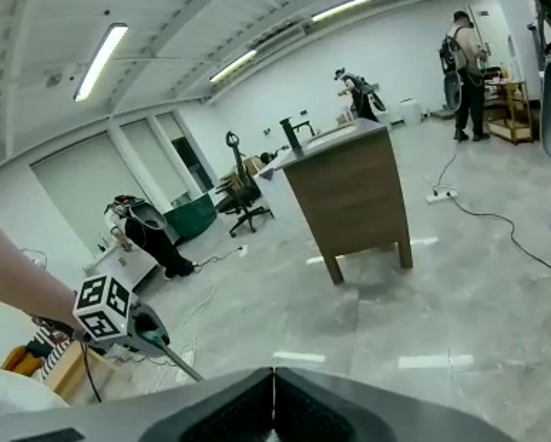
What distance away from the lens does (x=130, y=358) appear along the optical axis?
4.650ft

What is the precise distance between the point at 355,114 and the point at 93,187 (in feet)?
15.885

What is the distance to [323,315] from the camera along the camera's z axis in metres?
1.040

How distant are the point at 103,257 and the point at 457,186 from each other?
387.2 cm

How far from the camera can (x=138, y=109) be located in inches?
144.28

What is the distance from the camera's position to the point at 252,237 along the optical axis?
7.939ft

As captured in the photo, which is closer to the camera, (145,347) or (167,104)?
(145,347)

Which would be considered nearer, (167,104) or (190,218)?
(190,218)

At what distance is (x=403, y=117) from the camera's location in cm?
400.8

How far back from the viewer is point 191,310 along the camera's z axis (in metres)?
1.685

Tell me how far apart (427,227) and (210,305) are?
5.597 ft

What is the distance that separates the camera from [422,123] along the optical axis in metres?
3.771

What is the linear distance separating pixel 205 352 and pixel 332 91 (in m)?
5.253

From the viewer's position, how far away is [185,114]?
15.732ft

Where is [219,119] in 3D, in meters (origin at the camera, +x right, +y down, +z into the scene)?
(-1.475, -2.767, 5.615)

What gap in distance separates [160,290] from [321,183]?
2412 millimetres

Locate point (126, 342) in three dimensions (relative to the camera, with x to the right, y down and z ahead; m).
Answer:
(-0.261, 0.198, 0.289)

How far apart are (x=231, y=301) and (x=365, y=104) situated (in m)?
4.108

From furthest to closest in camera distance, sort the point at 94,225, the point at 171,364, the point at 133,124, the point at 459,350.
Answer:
the point at 133,124 > the point at 94,225 > the point at 171,364 > the point at 459,350

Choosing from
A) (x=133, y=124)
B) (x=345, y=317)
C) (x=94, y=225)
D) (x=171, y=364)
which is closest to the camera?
(x=345, y=317)

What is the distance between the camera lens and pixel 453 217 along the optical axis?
3.922 feet

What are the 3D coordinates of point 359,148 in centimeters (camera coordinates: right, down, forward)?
(33.6, -29.9, 84.0)

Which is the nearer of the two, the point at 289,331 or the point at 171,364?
the point at 289,331
